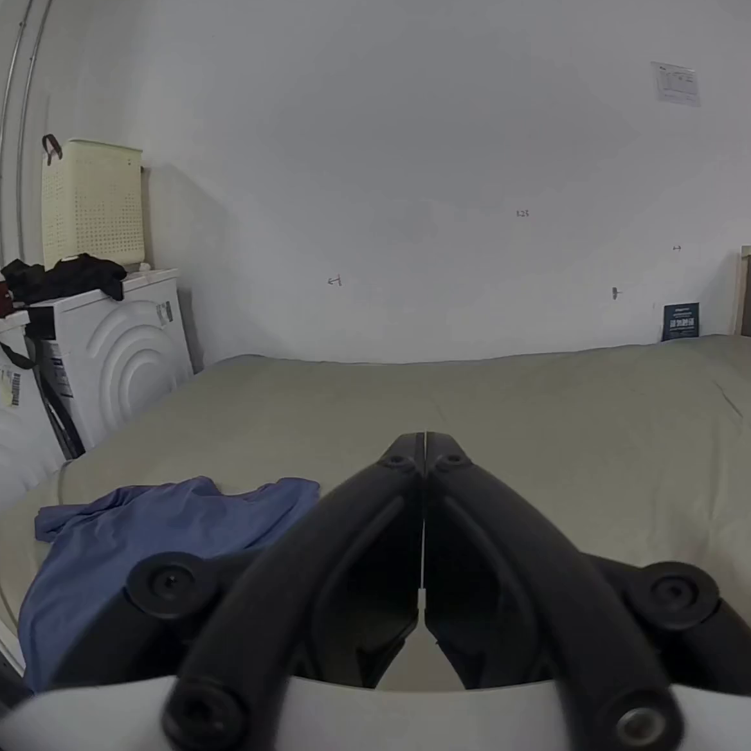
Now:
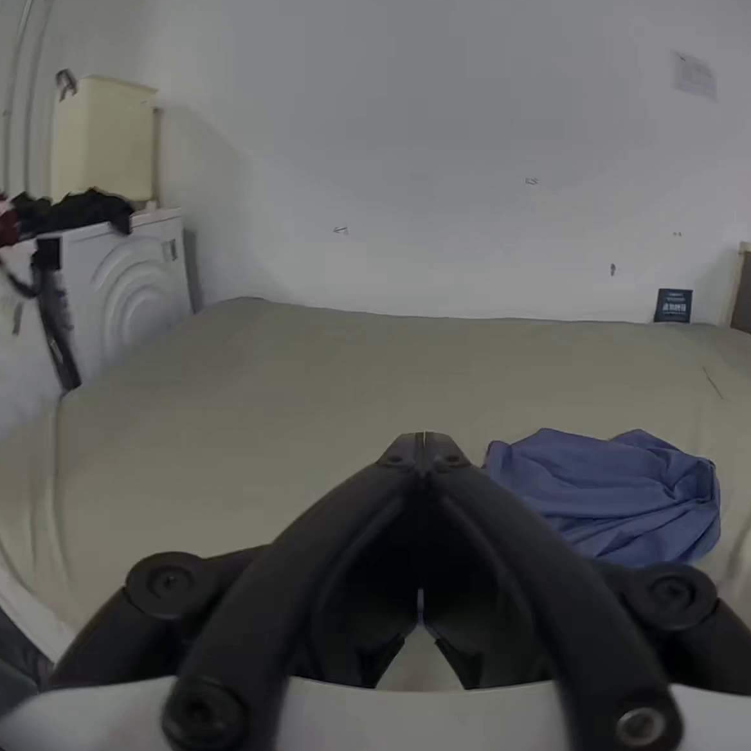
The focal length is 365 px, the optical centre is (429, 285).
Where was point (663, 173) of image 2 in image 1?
[655, 188]
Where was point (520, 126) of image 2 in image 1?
[505, 158]
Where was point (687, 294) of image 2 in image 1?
[694, 307]
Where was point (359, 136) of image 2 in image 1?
[344, 184]
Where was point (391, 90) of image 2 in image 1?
[371, 135]
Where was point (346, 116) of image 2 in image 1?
[329, 165]
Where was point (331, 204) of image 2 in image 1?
[322, 255]
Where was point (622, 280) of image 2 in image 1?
[625, 302]
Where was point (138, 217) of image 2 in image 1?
[131, 281]
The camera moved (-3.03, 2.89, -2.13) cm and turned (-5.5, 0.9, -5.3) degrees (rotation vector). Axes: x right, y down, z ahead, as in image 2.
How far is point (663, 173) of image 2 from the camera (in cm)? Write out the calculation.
Match in image 1: (655, 188)
Lens distortion: too large to triangulate
Estimated depth: about 111.6 cm
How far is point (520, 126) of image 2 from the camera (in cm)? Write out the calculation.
Match in image 1: (505, 158)
Lens distortion: too large to triangulate
Estimated depth: about 110.8 cm
